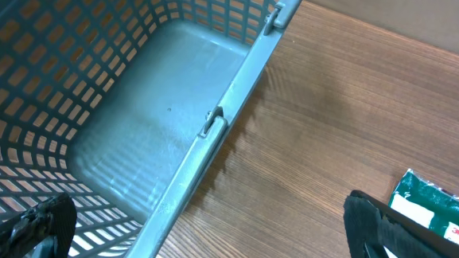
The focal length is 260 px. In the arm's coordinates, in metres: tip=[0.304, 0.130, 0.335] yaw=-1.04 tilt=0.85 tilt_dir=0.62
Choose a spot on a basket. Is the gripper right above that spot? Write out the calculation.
Basket: pixel (111, 59)
Where the gripper would land: (230, 218)
Gap right in the picture: about -0.197 m
Gap up in the picture: about 0.250 m
Picture right, in the arm's axes = (cos(yaw), sin(yaw)) = (cos(-1.04), sin(-1.04)) = (0.506, -0.862)
Picture up, in the arm's axes = (-sin(yaw), cos(yaw)) = (0.862, 0.506)
Move = gap right * picture right + gap up * picture up = -0.197 * (0.506, -0.862) + 0.250 * (0.862, 0.506) = (0.116, 0.296) m
Target = tip + move = (0.304, 0.130) + (0.116, 0.296) = (0.420, 0.426) m
Length of the move = sqrt(0.116^2 + 0.296^2) = 0.318 m
Lined up (within 0.02 m)? 0.318 >= 0.02, so no
